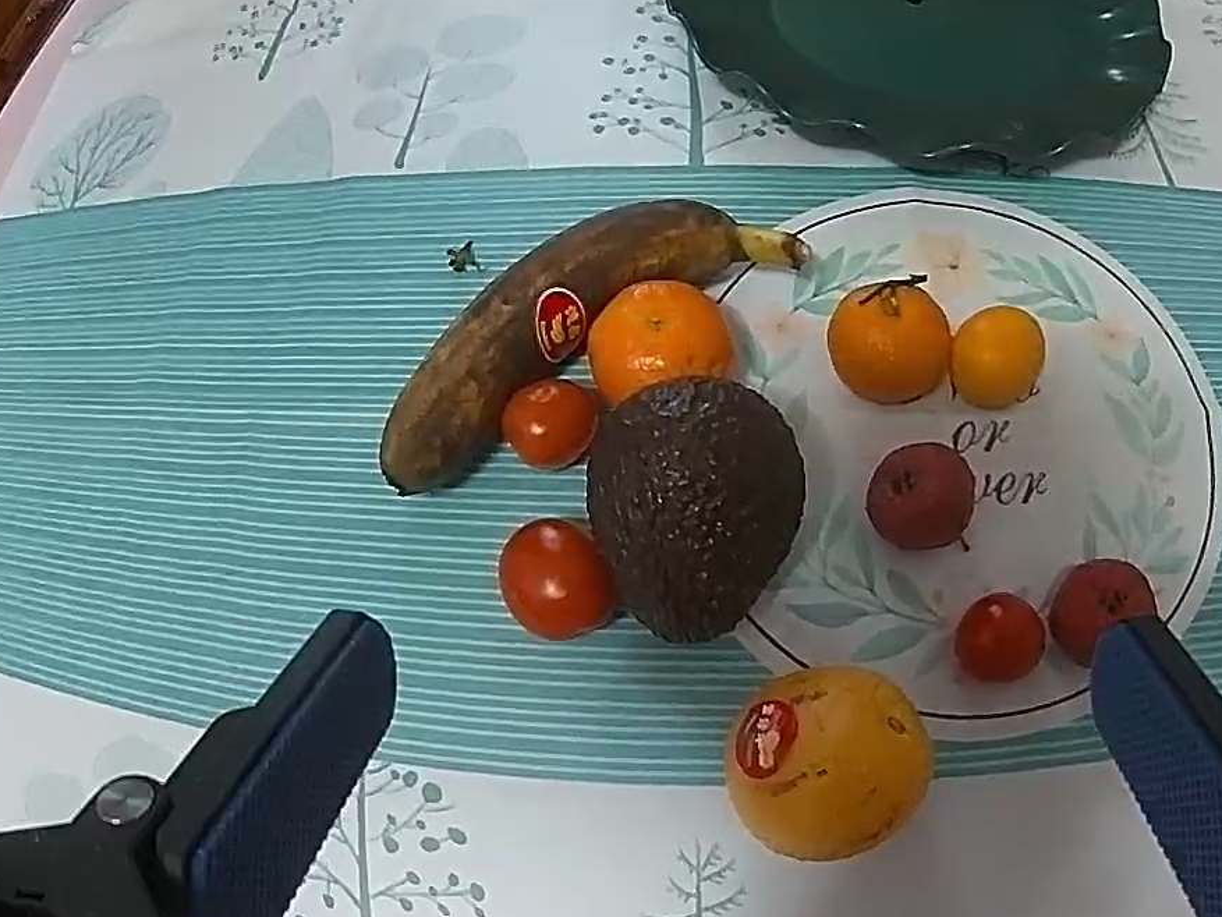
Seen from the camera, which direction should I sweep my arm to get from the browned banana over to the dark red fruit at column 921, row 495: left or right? right
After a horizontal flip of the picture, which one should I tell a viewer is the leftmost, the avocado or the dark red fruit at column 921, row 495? the dark red fruit
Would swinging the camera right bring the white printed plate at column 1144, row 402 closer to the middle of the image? yes
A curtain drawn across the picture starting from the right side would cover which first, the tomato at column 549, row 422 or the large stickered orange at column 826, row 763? the large stickered orange
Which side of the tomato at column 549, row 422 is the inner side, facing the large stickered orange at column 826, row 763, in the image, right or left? right
